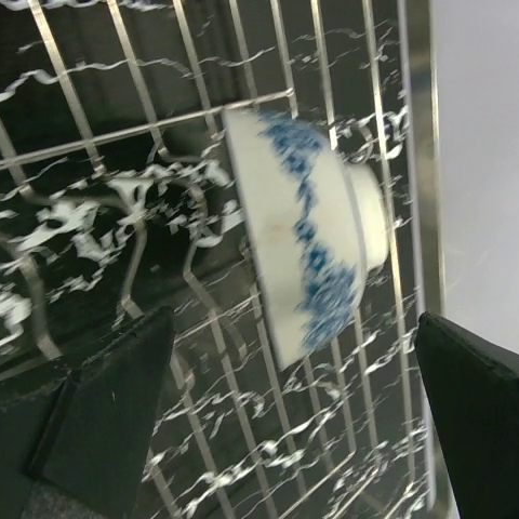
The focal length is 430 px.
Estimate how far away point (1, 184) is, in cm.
18.7
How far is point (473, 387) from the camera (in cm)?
9.9
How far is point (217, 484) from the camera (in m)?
0.311
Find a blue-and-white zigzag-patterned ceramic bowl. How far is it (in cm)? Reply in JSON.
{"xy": [315, 215], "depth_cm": 14.5}
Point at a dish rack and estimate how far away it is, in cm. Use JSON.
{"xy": [343, 451], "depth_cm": 40.7}
